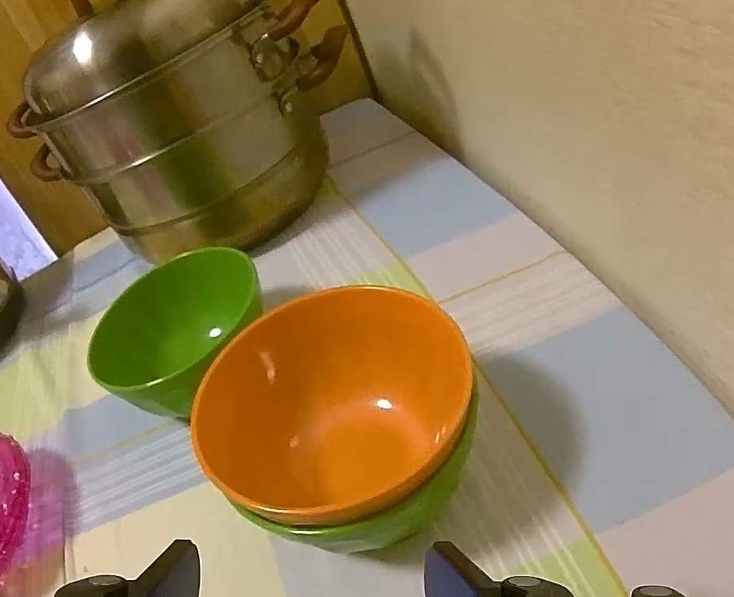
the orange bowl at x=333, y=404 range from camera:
15.0 in.
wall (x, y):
x=717, y=213
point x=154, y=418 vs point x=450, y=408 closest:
Point x=450, y=408.
